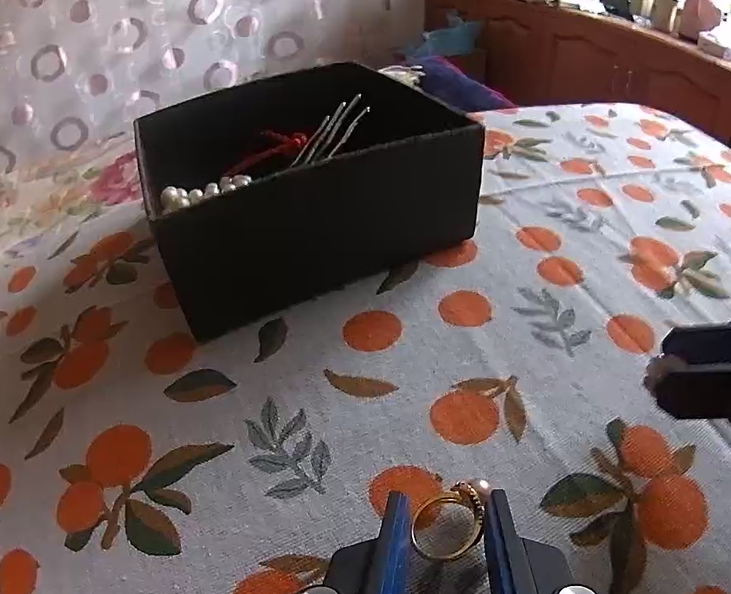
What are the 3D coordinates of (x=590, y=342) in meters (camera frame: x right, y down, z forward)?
(0.083, 0.015, 0.167)

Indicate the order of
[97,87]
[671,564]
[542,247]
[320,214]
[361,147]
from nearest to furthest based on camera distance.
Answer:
1. [671,564]
2. [320,214]
3. [542,247]
4. [361,147]
5. [97,87]

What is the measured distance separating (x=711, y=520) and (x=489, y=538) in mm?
81

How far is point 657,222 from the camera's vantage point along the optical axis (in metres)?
0.23

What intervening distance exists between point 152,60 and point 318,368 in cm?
197.0

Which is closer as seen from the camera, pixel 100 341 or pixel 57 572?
pixel 57 572

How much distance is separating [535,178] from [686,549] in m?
0.21

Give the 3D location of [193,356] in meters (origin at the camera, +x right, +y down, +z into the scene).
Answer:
(-0.065, 0.020, 0.175)

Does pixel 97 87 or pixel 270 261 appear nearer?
pixel 270 261

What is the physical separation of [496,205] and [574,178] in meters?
0.07

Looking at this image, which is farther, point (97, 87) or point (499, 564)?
point (97, 87)

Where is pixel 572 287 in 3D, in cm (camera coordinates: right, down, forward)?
(8.6, -0.6, 19.1)

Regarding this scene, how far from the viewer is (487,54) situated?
175.6 centimetres

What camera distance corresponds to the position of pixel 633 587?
9.9 centimetres

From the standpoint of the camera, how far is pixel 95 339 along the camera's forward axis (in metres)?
0.19

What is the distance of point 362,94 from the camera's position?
25.6 centimetres

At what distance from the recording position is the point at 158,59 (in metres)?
1.66

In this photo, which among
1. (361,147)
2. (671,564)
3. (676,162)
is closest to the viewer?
(671,564)

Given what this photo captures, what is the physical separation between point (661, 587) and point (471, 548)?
2.23 inches

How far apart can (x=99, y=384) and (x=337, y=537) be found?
0.11 meters

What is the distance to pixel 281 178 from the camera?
154 mm

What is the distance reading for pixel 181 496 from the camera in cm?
13.3

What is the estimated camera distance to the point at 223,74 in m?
1.83
